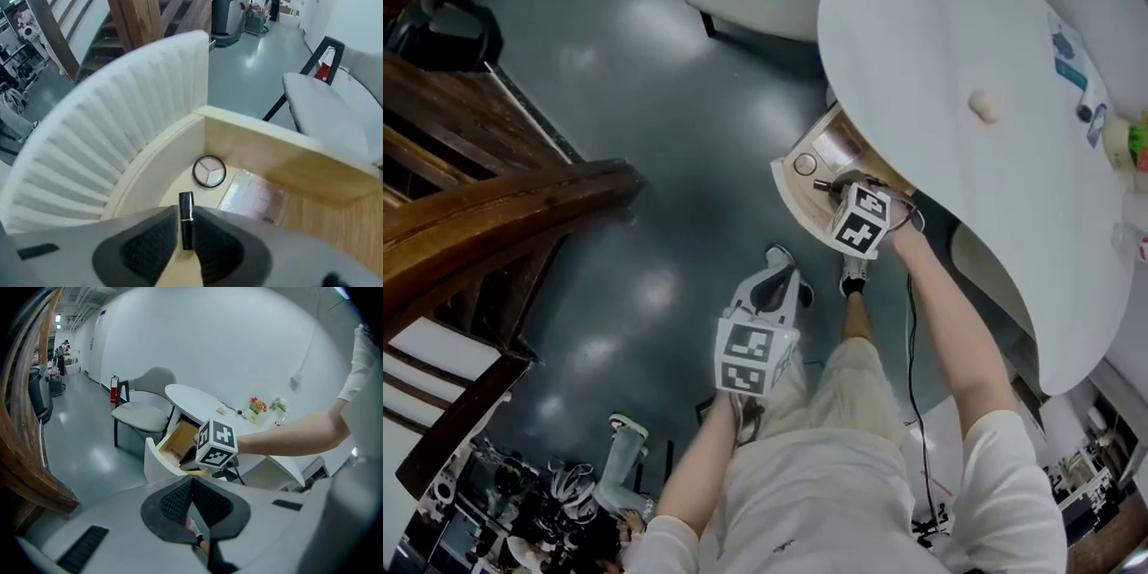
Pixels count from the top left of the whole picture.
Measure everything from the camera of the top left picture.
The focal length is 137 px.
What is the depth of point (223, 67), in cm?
130.4
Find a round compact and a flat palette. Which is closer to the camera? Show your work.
Round compact: pixel (209, 172), depth ≈ 19.8 cm
Flat palette: pixel (253, 200), depth ≈ 17.7 cm
Comparison: 17.7 < 19.8
Answer: flat palette
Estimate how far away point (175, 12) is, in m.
0.64
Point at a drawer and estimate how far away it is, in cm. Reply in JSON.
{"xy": [292, 152], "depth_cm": 12.2}
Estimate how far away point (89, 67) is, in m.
1.28
